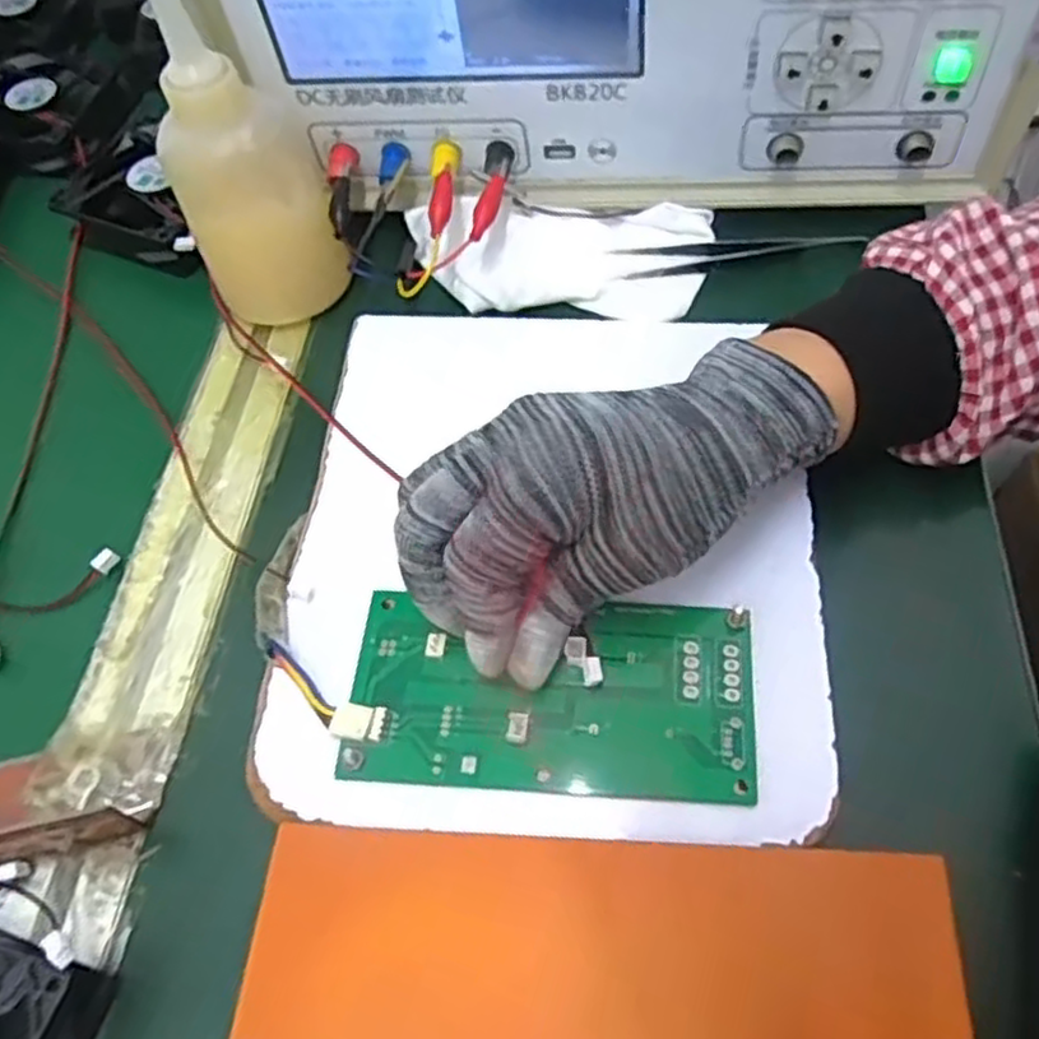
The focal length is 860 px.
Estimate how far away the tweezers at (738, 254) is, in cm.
41.5
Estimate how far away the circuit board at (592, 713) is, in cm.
28.8
